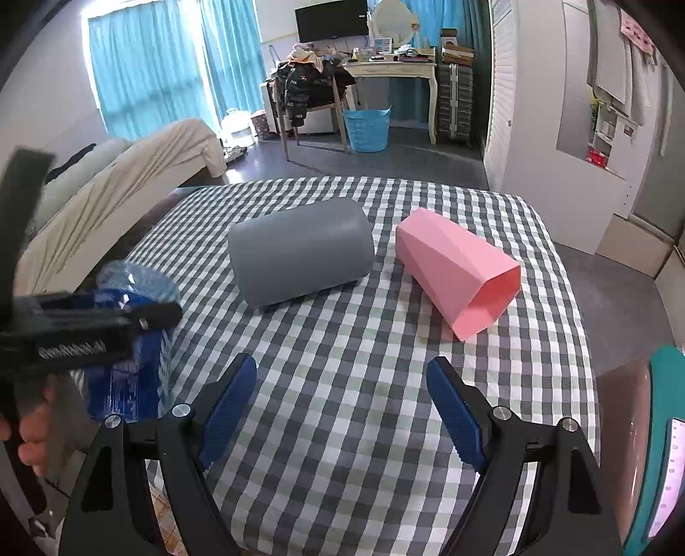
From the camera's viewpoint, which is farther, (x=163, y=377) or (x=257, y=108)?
(x=257, y=108)

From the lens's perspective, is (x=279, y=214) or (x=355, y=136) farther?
(x=355, y=136)

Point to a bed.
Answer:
(107, 200)

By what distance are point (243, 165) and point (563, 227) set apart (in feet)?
7.513

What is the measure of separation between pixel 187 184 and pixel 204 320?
1.842 m

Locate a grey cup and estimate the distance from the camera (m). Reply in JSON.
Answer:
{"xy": [299, 251], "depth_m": 0.182}

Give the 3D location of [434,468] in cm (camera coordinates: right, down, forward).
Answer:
(5.5, 10.8, 12.2)

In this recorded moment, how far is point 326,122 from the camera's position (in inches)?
84.83

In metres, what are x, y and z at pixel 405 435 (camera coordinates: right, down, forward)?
(0.039, 0.090, 0.140)

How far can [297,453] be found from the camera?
138 mm

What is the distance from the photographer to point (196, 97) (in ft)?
7.868

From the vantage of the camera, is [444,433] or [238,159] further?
[238,159]

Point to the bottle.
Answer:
(127, 388)

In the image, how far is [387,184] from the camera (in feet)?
1.100

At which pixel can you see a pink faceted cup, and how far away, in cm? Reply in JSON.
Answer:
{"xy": [460, 271], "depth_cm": 15.1}

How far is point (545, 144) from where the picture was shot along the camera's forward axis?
2.223 feet

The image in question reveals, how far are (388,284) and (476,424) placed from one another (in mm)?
164

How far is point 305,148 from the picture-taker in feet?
6.694

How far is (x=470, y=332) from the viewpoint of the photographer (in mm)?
180

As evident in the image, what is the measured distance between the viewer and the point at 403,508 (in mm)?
108

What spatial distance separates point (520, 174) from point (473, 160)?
974mm

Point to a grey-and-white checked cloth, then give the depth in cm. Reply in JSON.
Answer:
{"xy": [342, 363], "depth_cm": 17.9}
